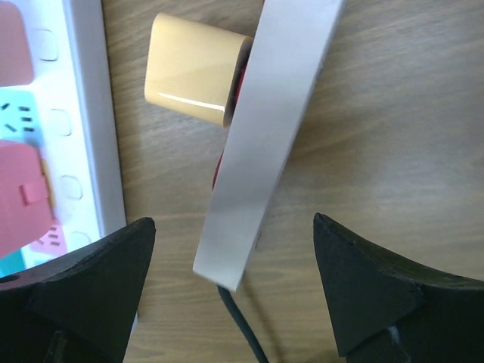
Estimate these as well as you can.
As seen in the photo, from the gripper the power strip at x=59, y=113 is off to the left.
In image terms, to be aligned with the gripper, the pink plug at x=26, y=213 must travel to the right.
Toward the pink plug, the power strip must move in the image in this vertical direction: down.
